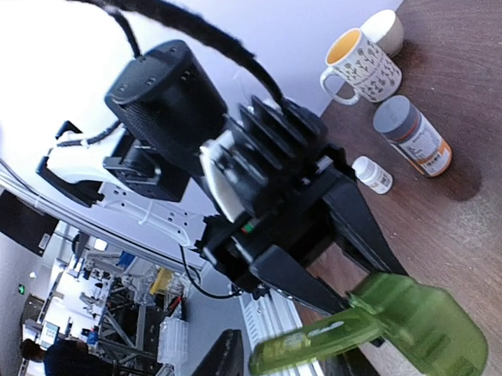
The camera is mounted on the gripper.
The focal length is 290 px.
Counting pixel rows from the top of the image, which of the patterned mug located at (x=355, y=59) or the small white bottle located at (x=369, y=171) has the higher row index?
The small white bottle.
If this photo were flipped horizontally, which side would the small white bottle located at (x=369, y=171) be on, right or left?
Left.
